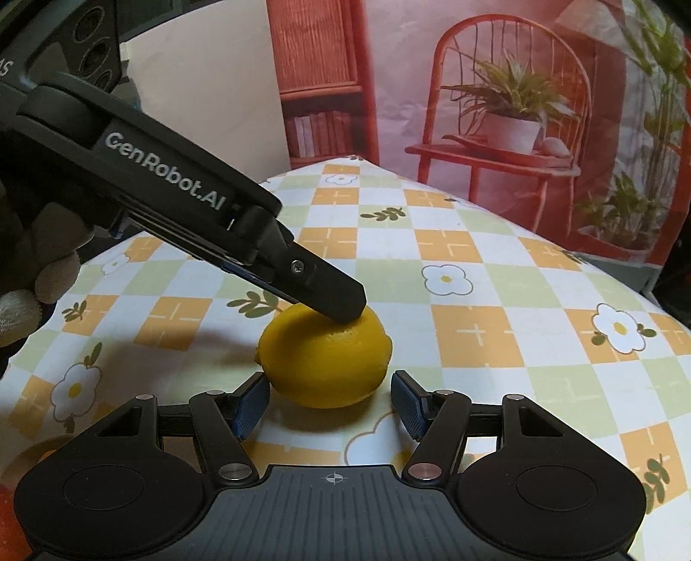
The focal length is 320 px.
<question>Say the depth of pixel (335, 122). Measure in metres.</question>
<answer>0.631</answer>
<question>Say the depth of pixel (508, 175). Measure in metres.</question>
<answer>0.636</answer>
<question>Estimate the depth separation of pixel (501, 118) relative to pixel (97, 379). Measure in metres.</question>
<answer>0.367</answer>
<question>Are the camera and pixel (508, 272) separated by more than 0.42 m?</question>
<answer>No</answer>
